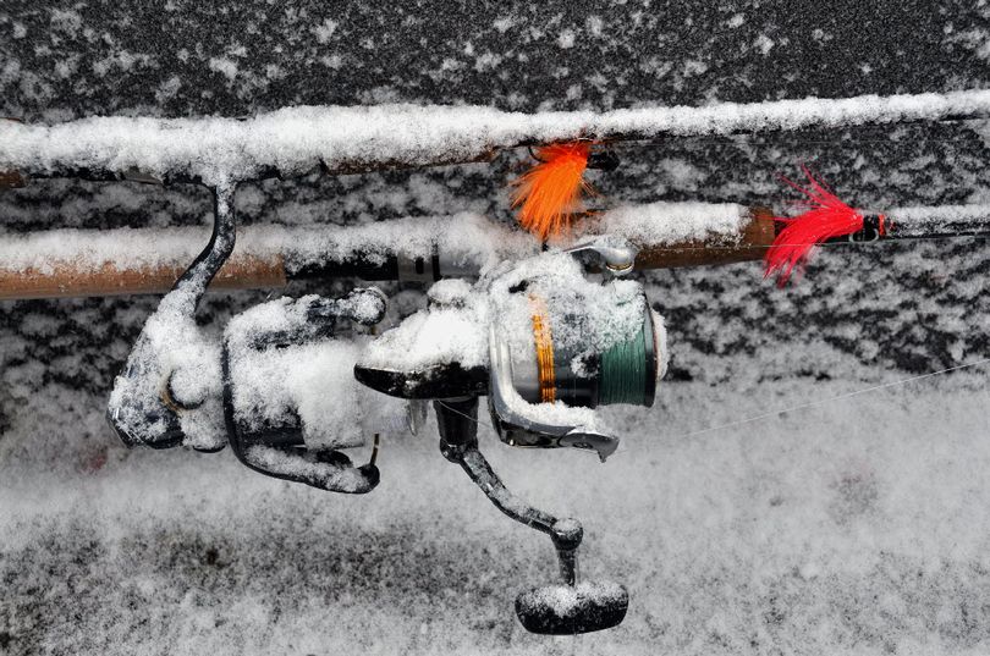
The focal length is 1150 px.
**Can you measure the orange feather lure at (553,188) to the spot at (689,83)? Report lengths in cm. A rough figure will do. Just the number.**
8

**From the camera, how far is the reel spool at (570,357)? Report lengths in cm. A rough figure will do. Just the number.**
41

**Out of the red feather lure at (809,227) and the snow-covered spinning reel at (531,391), which is closer in?**
snow-covered spinning reel

